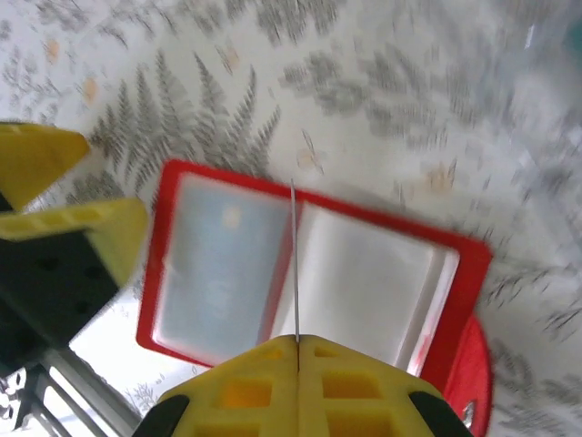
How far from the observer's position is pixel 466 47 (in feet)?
0.469

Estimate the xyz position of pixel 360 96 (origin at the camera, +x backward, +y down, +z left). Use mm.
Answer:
(-164, -56, -31)

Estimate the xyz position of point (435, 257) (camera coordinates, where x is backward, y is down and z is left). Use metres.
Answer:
(-0.144, 0.016, -0.058)

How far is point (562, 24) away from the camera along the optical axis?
128 millimetres

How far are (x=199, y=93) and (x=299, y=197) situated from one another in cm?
9.2

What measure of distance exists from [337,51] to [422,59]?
0.040 metres

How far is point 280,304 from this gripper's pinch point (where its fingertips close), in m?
0.089

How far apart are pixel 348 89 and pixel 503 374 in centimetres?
13.9

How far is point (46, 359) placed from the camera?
294 millimetres

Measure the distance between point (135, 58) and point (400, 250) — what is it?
0.678 feet

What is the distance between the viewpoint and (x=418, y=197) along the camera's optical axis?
15.4 centimetres

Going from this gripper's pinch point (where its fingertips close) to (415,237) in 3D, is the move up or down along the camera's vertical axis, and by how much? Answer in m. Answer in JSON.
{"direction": "up", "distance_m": 0.027}

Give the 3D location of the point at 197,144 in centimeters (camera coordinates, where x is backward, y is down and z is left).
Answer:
(-20.9, -4.4, 5.7)

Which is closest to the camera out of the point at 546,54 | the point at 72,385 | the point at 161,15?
the point at 546,54

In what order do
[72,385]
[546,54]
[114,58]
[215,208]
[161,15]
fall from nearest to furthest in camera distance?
[546,54] → [215,208] → [161,15] → [114,58] → [72,385]

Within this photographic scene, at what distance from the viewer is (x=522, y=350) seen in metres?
0.138

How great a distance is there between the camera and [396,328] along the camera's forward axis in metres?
0.155

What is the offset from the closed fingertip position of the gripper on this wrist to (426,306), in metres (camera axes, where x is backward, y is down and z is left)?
(-0.054, 0.001, -0.054)

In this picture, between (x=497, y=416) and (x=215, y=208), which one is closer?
(x=497, y=416)

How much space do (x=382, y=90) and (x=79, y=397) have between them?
308 millimetres

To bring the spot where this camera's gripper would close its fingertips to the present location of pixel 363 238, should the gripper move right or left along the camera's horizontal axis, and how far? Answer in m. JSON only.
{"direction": "right", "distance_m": 0.031}

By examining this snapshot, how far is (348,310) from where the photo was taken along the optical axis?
16.7 centimetres

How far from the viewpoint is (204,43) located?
0.671 ft

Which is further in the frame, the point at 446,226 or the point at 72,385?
the point at 72,385

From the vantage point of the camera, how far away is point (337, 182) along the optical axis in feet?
0.560

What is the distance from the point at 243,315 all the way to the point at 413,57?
0.146m

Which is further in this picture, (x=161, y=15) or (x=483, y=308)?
(x=161, y=15)
